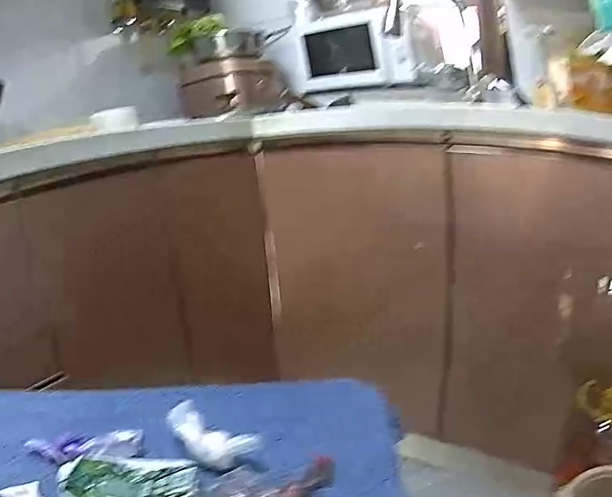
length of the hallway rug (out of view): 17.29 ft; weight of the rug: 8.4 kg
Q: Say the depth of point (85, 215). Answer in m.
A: 0.779 meters.
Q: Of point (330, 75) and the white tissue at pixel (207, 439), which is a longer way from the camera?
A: Point (330, 75).
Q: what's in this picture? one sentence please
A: a blurry kitchen view with brown cabinets under a pale counter, a white microwave on top, and a blue surface in front with crumpled wrappers on it.
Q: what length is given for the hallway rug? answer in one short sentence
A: the hallway rug is listed as 17.29 ft long.
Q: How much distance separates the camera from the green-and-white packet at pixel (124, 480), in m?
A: 0.385 meters.
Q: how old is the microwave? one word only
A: unknown
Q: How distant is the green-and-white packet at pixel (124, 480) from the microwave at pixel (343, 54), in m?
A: 1.462 meters.
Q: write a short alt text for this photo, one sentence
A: crumpled packaging on a blue surface in front of a kitchen counter.
